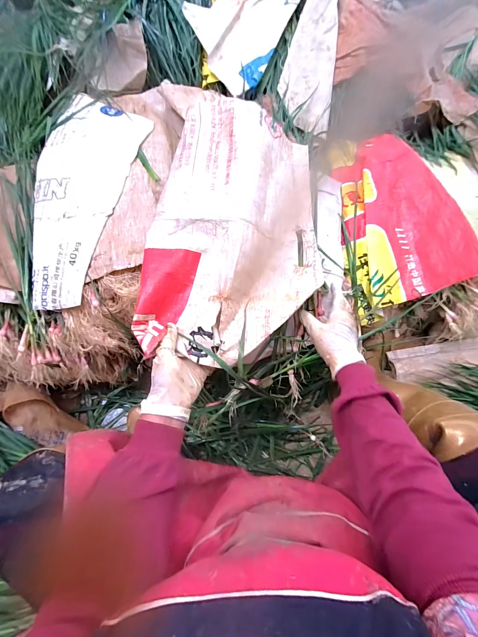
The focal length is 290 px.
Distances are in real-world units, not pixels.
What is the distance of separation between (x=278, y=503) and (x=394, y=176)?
707mm

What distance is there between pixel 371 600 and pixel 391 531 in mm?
111

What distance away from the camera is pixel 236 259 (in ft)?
1.497

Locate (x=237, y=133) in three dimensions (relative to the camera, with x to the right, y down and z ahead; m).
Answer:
(-0.002, -0.317, 0.502)

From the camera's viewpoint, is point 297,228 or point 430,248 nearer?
point 297,228

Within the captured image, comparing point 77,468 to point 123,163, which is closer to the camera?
point 77,468

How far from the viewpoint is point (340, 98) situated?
0.735 metres

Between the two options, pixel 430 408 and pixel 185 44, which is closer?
pixel 430 408

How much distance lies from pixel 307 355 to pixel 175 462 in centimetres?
30.1

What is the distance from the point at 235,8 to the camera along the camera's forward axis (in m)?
0.727

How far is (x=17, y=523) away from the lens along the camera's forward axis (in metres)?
0.299

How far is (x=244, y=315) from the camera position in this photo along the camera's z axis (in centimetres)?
46.4

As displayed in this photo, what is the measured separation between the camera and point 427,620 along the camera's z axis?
0.213m

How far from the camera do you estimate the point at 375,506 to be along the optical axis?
33.3 cm

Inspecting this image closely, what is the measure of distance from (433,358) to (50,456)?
797 millimetres

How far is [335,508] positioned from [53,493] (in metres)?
0.359

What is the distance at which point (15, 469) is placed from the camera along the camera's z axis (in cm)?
33.5

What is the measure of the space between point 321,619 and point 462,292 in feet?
2.116

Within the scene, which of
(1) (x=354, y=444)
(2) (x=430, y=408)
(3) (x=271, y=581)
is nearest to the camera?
(3) (x=271, y=581)

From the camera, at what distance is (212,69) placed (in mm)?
703

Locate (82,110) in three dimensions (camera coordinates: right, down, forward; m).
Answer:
(-0.362, -0.481, 0.675)

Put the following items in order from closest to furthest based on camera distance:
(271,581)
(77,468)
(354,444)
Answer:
(271,581) → (77,468) → (354,444)

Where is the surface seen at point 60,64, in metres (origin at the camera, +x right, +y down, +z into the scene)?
(-0.436, -0.621, 0.713)
